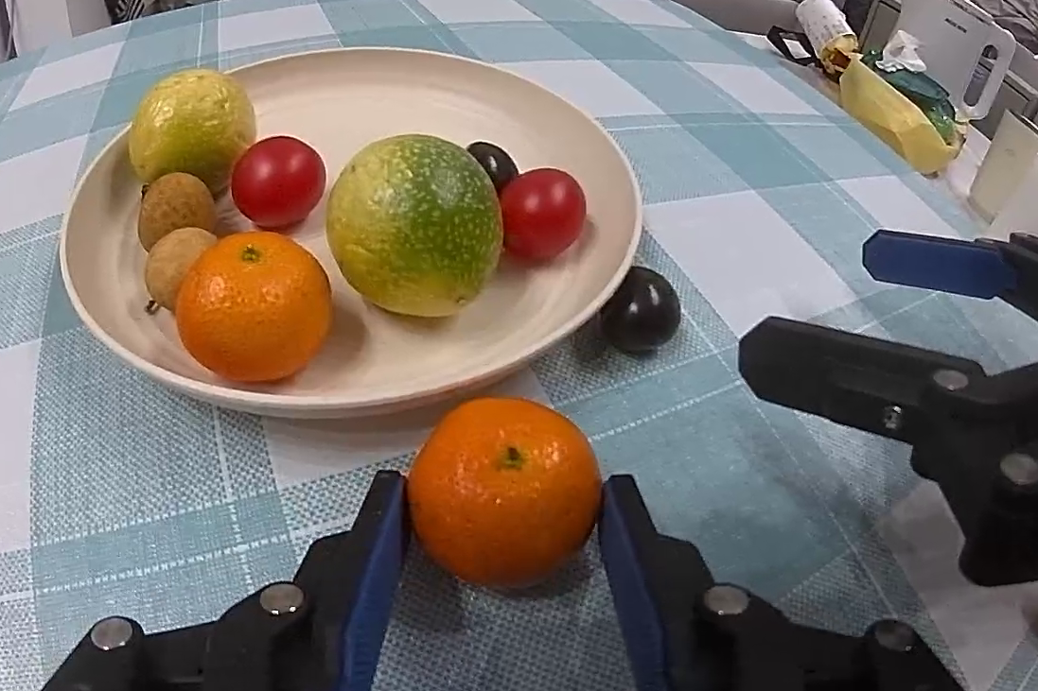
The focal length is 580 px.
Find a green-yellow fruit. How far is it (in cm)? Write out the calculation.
Position in the image: (412, 212)
Edges: (414, 134), (414, 315)
Size in pixels = 315 - 134 = 181 px
Physical size ≈ 4.7 cm
Distance from the camera = focal length · physical size / size in pixels = 580 · 4.7 / 181 = 15.1 cm
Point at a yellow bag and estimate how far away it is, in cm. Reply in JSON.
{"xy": [869, 96], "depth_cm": 52.1}
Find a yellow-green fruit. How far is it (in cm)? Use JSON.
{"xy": [196, 122], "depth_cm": 16.4}
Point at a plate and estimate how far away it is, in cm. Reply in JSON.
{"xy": [338, 100], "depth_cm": 24.3}
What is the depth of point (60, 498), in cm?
11.7
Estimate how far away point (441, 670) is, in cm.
11.0
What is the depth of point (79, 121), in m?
0.24
